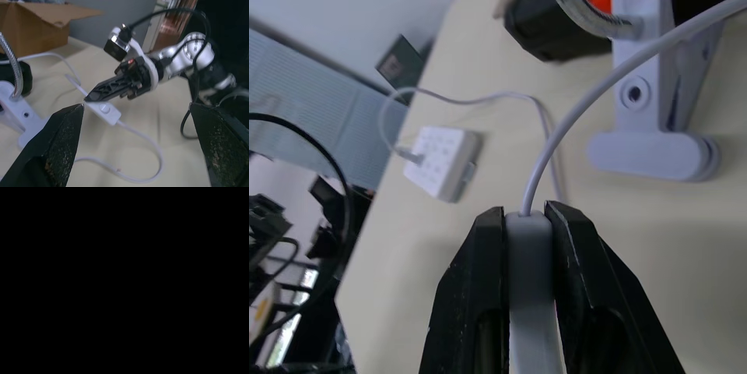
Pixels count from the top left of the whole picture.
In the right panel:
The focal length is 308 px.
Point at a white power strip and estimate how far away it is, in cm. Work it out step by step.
Position in the image: (440, 164)
Endpoints: (429, 194), (455, 129)
Apparent span = sqrt((455 - 429)^2 + (194 - 129)^2) = 70 px
Real span ≈ 8.2 cm
Depth = focal length * real span / apparent span = 308 * 8.2 / 70 = 36.1 cm
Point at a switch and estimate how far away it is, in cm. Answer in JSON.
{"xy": [527, 256], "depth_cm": 8.2}
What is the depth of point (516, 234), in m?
0.082
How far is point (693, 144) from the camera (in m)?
0.150
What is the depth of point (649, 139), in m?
0.168
